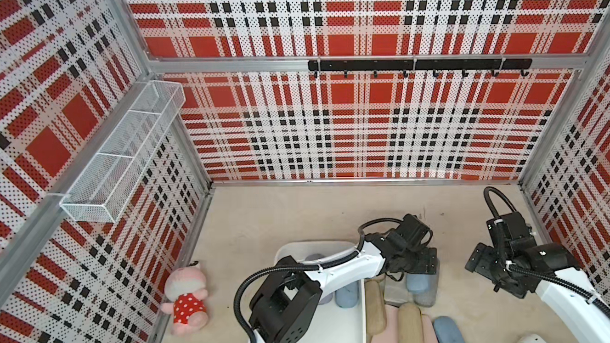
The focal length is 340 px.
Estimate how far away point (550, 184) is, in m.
1.129
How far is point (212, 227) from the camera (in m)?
1.118
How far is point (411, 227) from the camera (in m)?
0.725
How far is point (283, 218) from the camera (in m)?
1.129
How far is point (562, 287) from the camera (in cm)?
49.5
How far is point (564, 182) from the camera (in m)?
1.056
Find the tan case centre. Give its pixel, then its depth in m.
(410, 322), 0.830 m
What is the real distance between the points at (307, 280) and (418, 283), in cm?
43.7
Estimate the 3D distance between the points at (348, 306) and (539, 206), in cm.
78.0
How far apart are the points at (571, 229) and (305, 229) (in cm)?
82.8
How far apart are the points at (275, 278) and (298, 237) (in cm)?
53.7
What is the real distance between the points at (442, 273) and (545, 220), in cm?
46.1
